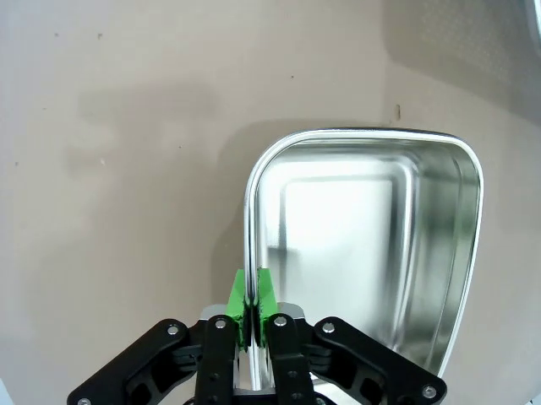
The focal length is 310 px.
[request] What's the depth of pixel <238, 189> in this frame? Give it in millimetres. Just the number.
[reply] 173
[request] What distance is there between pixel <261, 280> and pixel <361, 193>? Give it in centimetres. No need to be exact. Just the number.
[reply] 8
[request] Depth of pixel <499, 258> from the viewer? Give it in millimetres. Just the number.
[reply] 213
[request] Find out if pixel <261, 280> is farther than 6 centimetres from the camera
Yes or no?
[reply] Yes
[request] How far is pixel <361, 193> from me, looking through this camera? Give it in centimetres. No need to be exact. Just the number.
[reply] 18
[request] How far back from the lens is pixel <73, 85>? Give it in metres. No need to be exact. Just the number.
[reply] 0.15
